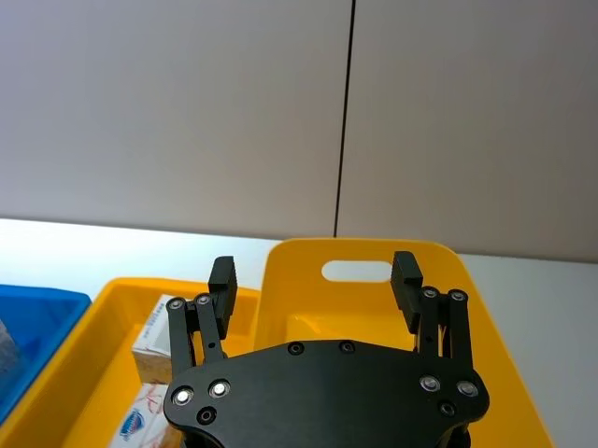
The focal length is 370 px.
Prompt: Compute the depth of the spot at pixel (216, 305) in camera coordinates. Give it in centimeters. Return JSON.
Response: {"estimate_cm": 15.4}

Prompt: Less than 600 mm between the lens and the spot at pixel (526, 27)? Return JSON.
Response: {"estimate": true}

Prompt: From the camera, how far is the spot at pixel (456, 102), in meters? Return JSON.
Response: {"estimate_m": 0.369}

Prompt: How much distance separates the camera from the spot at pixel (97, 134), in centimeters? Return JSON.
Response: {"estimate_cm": 45.6}

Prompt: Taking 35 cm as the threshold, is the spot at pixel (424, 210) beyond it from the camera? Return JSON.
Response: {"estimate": true}

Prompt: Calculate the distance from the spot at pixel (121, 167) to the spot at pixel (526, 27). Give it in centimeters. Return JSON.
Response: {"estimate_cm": 48.0}

